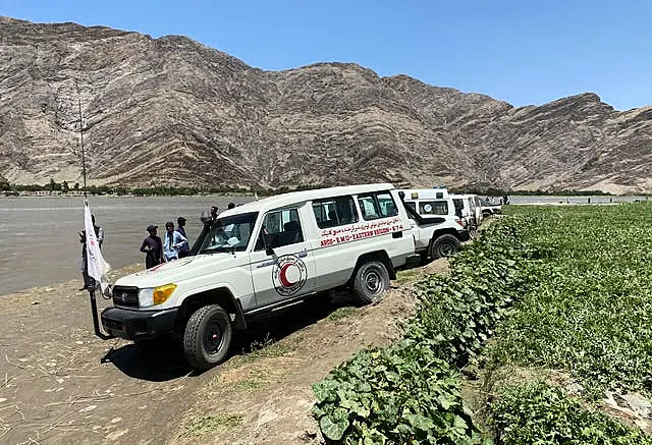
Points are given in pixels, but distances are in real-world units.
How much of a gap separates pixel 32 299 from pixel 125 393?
27.8 feet

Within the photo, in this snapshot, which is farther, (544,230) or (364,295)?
(544,230)

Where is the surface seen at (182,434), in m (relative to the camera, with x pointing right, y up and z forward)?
(-1.55, -2.30, 5.46)

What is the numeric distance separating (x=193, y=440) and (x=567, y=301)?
6.24m

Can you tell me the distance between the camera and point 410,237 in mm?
10945

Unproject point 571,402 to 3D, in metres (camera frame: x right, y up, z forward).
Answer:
(2.30, -1.69, 4.71)

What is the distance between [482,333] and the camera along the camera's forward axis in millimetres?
7363

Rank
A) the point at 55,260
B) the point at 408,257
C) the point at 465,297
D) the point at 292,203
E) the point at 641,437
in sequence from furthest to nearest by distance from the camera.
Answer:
the point at 55,260
the point at 408,257
the point at 292,203
the point at 465,297
the point at 641,437

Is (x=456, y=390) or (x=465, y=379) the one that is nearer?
(x=456, y=390)

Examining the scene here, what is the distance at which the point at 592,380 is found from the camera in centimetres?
555

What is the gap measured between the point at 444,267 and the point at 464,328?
6309 mm

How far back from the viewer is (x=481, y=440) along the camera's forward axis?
4230 mm

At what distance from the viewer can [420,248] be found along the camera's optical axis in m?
15.3

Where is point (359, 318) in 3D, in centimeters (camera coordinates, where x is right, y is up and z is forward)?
(58, -168, 884)

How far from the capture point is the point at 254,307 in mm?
8172

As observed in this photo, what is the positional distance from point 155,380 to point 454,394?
497 centimetres

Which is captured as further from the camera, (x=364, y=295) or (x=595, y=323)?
(x=364, y=295)

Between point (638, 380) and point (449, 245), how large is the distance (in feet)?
34.3

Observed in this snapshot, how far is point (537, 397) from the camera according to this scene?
16.0ft

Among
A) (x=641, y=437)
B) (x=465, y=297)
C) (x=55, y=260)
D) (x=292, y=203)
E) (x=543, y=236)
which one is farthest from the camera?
(x=55, y=260)

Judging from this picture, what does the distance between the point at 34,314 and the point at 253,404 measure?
8.64 metres

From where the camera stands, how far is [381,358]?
199 inches

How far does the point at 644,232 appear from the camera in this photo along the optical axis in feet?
54.7
